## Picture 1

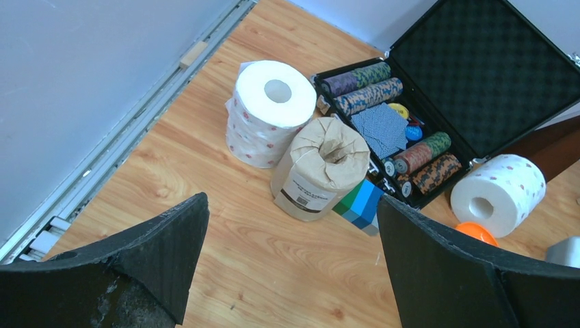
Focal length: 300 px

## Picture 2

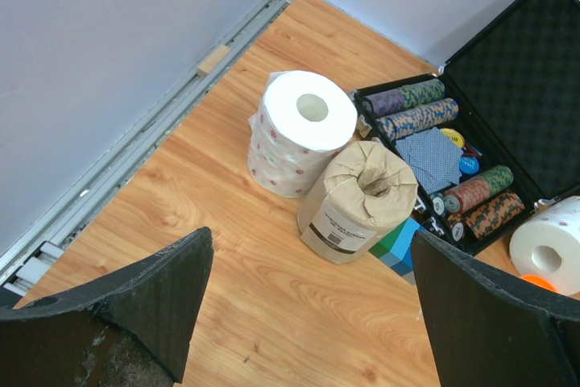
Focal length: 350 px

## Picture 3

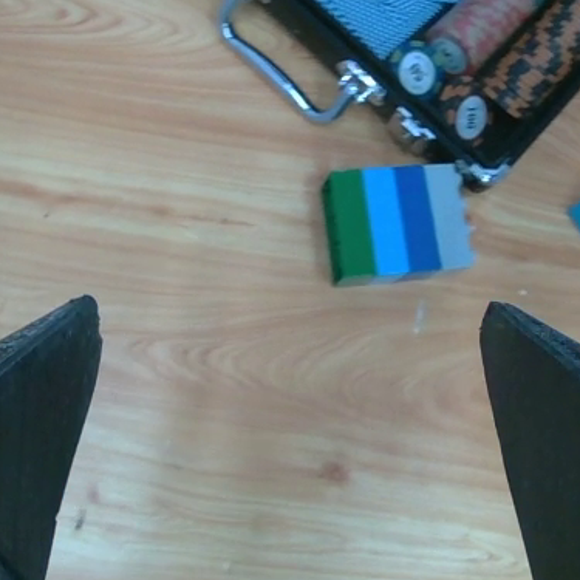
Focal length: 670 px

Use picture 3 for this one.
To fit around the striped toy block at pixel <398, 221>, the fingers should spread 8.3 cm.
